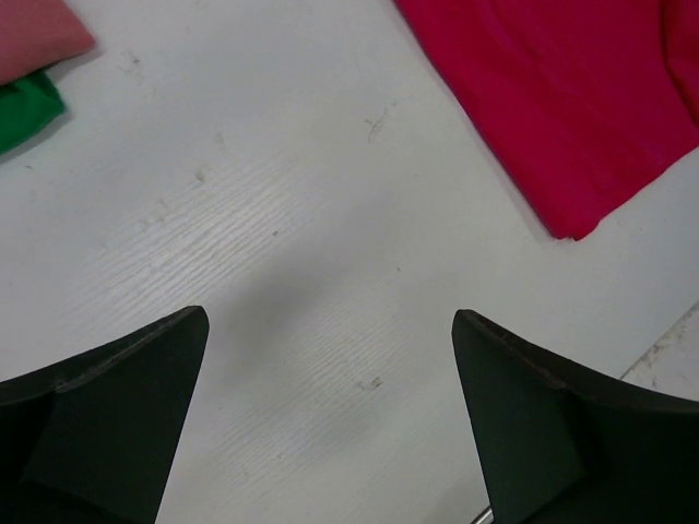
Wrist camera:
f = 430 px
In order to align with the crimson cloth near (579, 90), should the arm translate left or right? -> right
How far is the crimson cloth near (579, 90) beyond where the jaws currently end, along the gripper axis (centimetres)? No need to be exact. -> ~25 cm
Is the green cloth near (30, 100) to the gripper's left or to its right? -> left
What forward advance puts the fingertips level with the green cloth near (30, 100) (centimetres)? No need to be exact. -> ~15 cm
